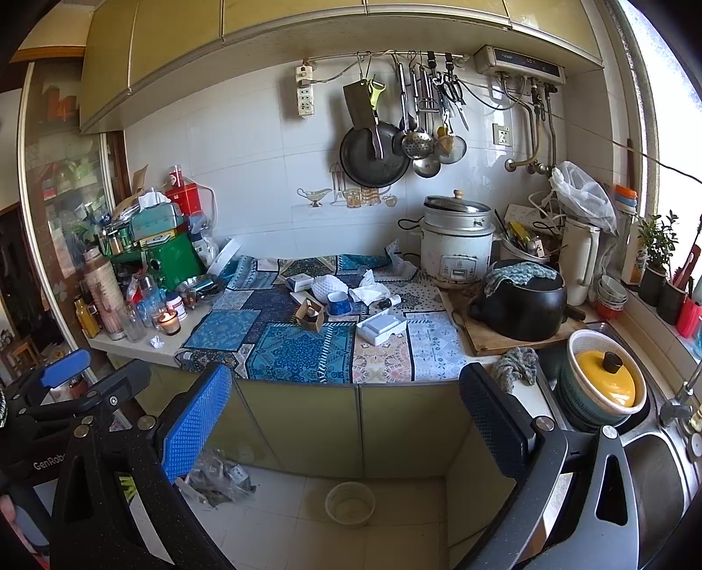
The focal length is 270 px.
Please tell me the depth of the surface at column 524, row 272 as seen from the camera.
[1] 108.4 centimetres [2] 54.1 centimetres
2
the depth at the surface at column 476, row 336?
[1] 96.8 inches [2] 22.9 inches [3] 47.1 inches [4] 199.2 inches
2
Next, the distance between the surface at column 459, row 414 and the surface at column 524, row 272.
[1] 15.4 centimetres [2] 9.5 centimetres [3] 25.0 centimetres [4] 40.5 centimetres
4
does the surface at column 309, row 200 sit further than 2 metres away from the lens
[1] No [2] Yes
1
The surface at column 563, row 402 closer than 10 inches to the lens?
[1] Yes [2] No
2
